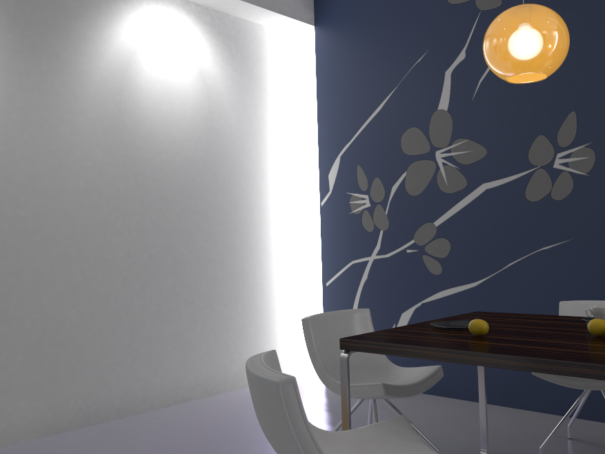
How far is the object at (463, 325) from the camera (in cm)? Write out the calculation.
Edge pixels: (431, 322), (488, 325)
Actual size ≈ 25.6 cm
Size in pixels = √((488 - 431)² + (325 - 322)²) = 57 px
Focal length ≈ 610 px
Depth = focal length · actual size / size in pixels = 610 · 25.6 / 57 = 274.0 cm
